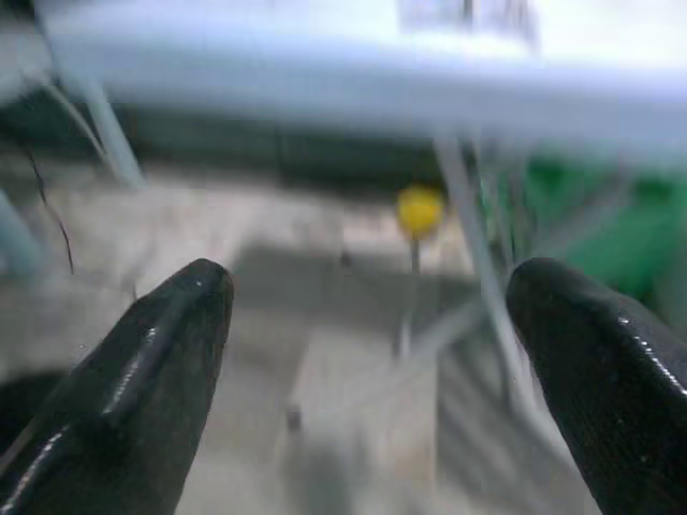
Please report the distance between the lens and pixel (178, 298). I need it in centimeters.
7.7 centimeters
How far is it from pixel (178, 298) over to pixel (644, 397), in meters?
0.073 meters
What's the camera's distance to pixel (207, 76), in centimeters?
26.7 centimeters
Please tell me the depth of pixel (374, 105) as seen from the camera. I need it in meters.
0.258 meters
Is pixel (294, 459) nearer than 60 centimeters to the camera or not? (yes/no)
No
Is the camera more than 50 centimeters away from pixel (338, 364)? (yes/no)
Yes
